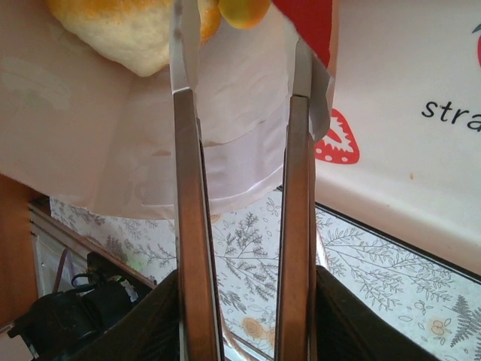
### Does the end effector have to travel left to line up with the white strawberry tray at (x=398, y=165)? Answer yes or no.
No.

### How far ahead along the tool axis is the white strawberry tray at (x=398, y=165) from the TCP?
Something like 14.2cm.

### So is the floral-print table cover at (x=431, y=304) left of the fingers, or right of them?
From what I can see, right.

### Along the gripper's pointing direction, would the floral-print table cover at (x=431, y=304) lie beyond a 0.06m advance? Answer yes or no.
Yes.

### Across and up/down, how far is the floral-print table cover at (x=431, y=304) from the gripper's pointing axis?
Go 15.8cm to the right and 13.0cm down.

